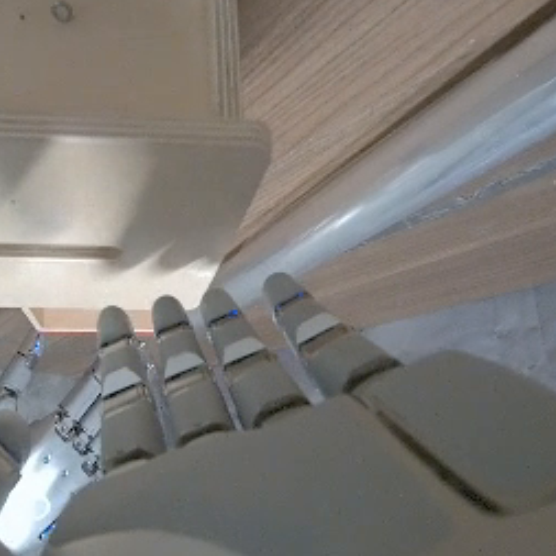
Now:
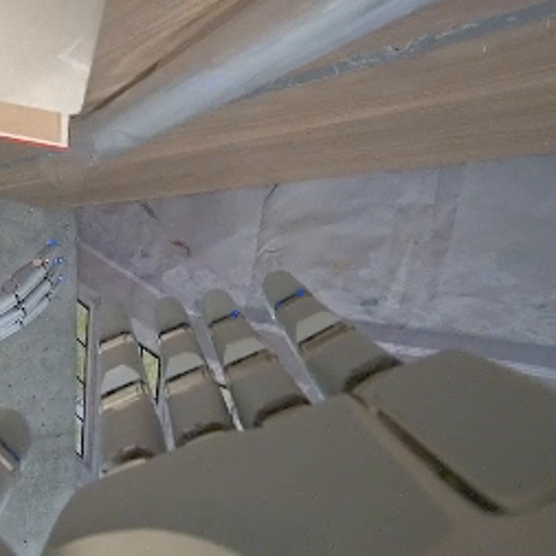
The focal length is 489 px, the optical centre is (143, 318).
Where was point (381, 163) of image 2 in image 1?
[469, 294]
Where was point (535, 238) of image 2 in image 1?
out of view
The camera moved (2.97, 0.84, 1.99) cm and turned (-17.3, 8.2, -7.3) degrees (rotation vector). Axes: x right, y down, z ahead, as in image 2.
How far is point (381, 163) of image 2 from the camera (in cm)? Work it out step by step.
Match in image 1: (469, 294)
Lens distortion: small, but non-square pixels can throw off triangulation
Depth by eye ≈ 58.9 cm
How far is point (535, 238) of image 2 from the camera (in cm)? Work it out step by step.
Match in image 1: out of view, so can't triangulate
Depth by eye ≈ 50.2 cm
